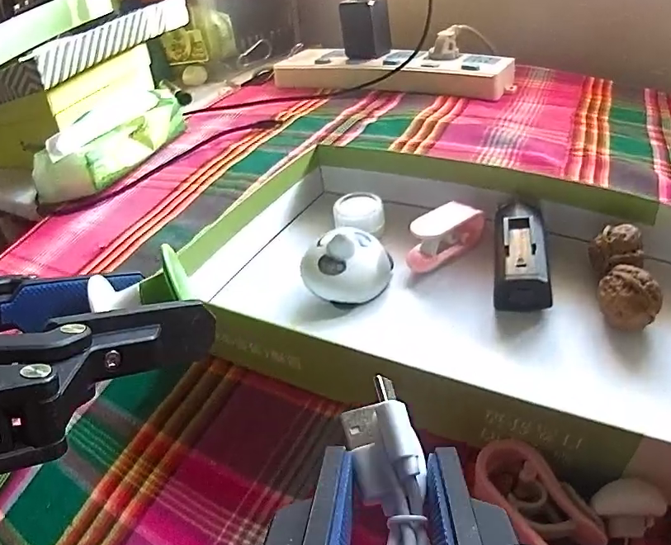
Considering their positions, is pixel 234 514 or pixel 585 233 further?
pixel 585 233

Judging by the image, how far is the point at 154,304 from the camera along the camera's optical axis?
0.142 meters

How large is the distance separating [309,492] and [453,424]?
0.185 ft

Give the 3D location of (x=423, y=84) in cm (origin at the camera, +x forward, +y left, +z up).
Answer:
(46.1, -8.1, 18.2)

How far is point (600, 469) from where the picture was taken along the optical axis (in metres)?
0.137

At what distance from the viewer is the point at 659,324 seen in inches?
7.73

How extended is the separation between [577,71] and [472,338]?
496 millimetres

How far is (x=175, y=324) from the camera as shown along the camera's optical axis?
14.3 cm

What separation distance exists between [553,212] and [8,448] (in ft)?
0.839

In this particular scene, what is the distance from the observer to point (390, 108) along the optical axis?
0.445m

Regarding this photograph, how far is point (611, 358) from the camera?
0.188 m

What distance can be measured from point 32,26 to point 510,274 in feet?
1.797

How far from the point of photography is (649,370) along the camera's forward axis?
0.179 metres

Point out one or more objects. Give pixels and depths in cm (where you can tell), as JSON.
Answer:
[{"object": "pink clip", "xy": [532, 499], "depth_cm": 14.1}, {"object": "folded white cable", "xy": [398, 507]}, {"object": "green box", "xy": [471, 392], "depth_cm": 14.8}]

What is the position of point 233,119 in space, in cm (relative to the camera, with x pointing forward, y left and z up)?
(48.0, 10.1, 15.2)

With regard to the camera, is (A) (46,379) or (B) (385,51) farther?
(B) (385,51)

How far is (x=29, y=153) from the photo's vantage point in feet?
1.691

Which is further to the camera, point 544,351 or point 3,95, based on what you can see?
point 3,95
